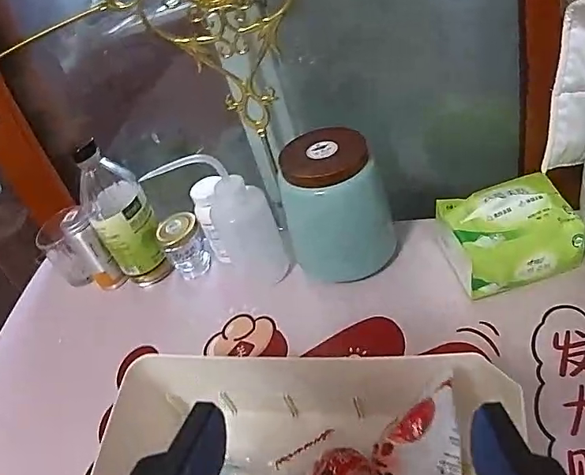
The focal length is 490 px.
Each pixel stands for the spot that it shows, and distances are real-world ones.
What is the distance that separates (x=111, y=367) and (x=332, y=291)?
0.888 feet

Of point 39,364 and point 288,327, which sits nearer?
point 288,327

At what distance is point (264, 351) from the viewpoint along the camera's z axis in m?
0.478

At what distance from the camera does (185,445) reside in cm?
9.8

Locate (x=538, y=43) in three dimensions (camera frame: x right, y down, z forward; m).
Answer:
(0.236, -0.200, 0.407)

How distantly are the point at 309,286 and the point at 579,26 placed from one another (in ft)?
1.240

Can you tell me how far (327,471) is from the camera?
33.4 cm

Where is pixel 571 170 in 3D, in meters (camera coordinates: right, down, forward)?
(0.314, -0.084, 0.479)

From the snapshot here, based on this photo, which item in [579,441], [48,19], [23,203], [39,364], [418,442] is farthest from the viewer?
[23,203]

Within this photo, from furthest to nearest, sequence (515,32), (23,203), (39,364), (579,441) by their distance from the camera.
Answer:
(23,203), (39,364), (515,32), (579,441)

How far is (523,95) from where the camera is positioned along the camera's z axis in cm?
46.4

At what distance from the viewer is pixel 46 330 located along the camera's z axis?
601mm

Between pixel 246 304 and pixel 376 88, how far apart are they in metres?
0.275

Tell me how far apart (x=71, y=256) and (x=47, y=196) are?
0.345 feet

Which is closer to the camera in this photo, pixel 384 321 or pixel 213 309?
pixel 384 321

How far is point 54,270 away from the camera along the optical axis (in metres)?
0.699

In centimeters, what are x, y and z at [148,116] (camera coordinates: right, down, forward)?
(-17.7, -14.8, 55.6)

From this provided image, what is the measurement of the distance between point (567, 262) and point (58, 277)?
2.249ft

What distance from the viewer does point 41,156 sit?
59.5cm

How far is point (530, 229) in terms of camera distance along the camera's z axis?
41.4 cm

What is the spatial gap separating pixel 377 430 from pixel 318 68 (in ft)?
1.194

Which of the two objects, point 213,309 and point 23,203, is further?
point 23,203

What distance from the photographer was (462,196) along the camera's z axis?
575 millimetres
